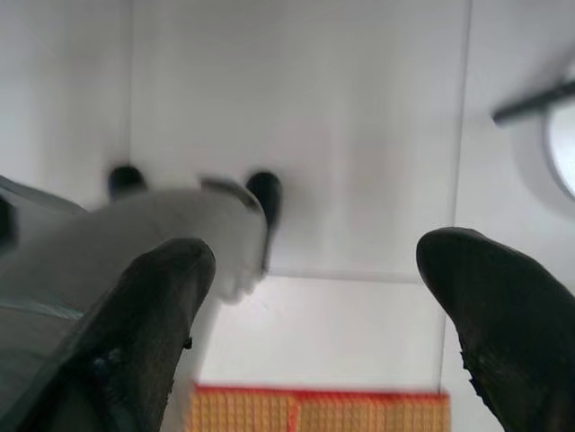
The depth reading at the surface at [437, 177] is 58.7 cm.
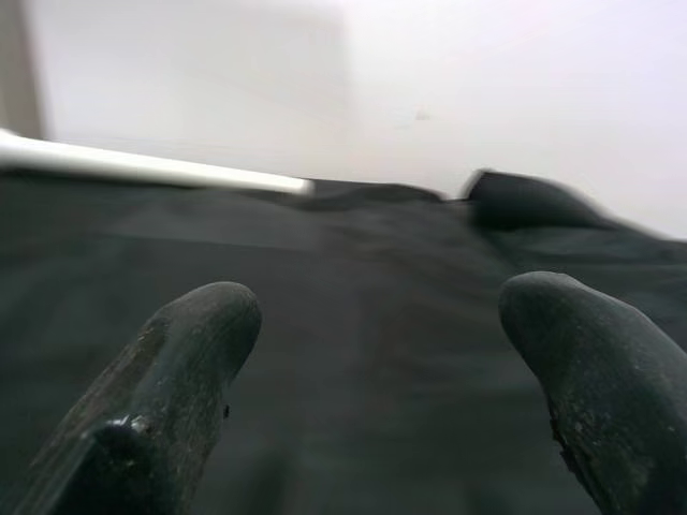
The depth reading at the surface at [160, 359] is 6.6 cm.
